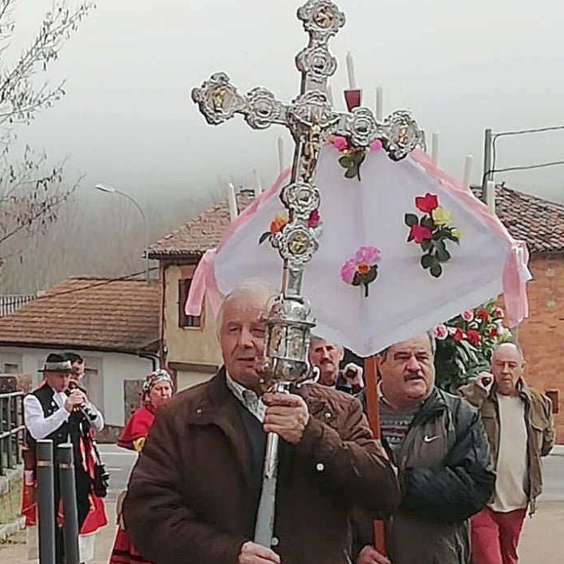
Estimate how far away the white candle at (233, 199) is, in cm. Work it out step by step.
Edge pixels: (230, 182), (234, 220)
Real size: about 15.7 cm
Size in pixels = sqrt((234 - 230)^2 + (220 - 182)^2) = 38 px
Focal length: about 1410 px
Distance from the camera = focal length * real size / size in pixels = 1410 * 15.7 / 38 = 582.6 cm
